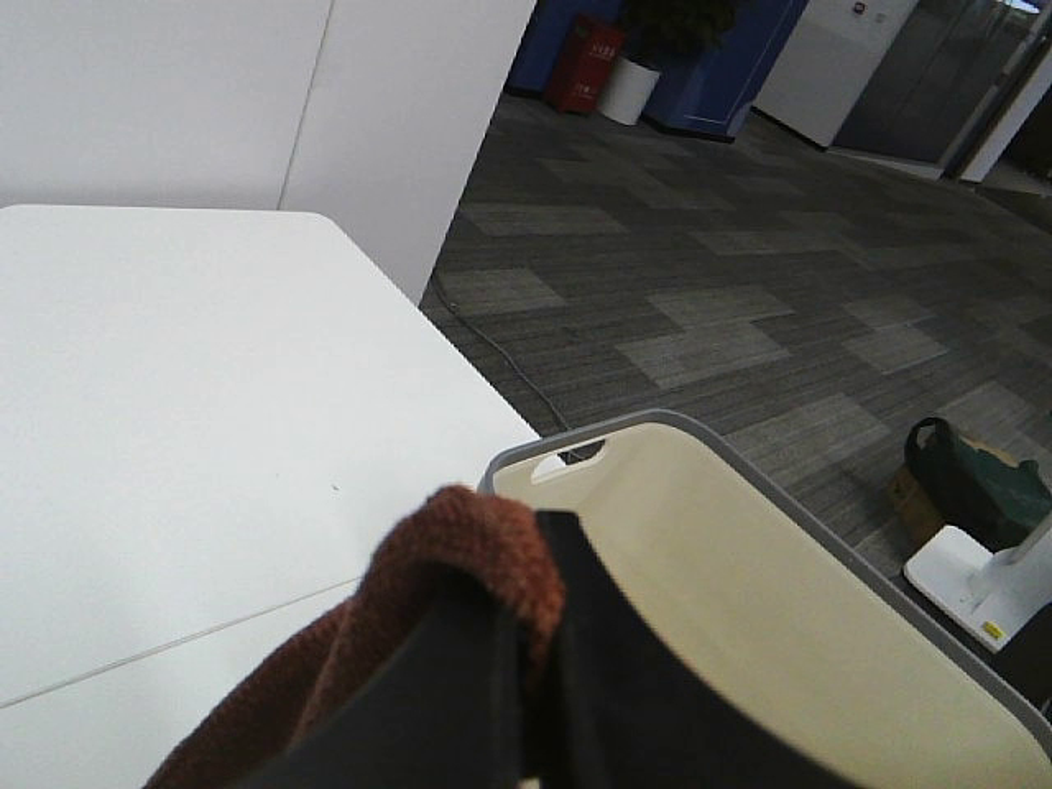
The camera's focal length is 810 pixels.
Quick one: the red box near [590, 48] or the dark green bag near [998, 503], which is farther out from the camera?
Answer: the red box
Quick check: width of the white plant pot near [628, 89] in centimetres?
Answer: about 30.7 centimeters
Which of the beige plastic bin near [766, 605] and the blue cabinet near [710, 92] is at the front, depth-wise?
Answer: the beige plastic bin
